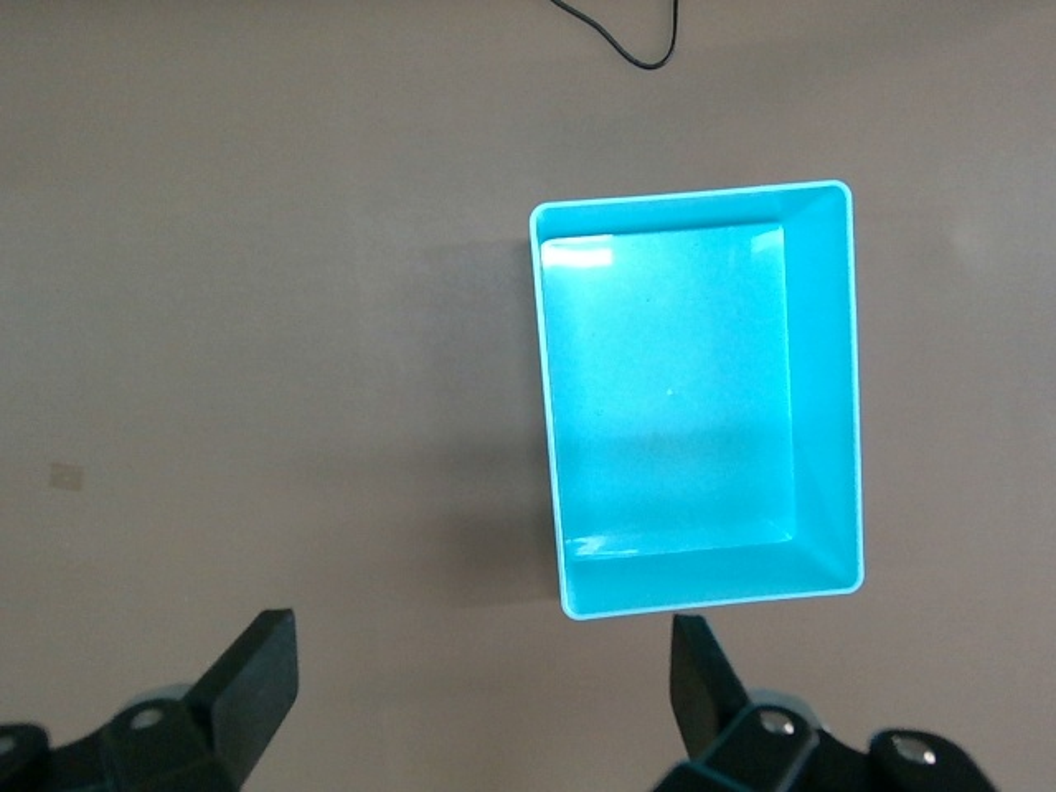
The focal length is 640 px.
Not the length, the width: how wide is the blue box? (Unit: cm)
25.6 cm.
How far is the blue box from me, looking through this camera? (Unit: cm)
57.9 cm.
